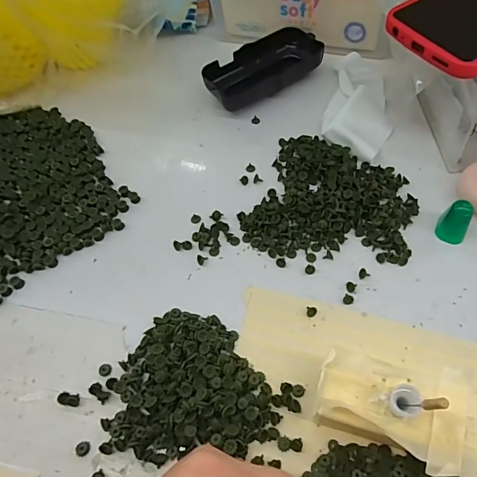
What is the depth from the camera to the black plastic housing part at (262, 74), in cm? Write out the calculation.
Opposite edges: (213, 94), (317, 39)
True size parallel to the image plane ≈ 10.7 cm
Size in the image = √((317 - 213)² + (94 - 39)²) = 118 px
Focal length ≈ 400 px
Distance = focal length × true size / size in the image = 400 × 10.7 / 118 = 36.3 cm
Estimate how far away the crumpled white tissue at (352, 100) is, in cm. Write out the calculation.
Opposite edges: (358, 53), (358, 157)
True size parallel to the image plane ≈ 9.0 cm
Size in the image = 157 - 53 = 104 px
Distance = focal length × true size / size in the image = 400 × 9.0 / 104 = 34.6 cm
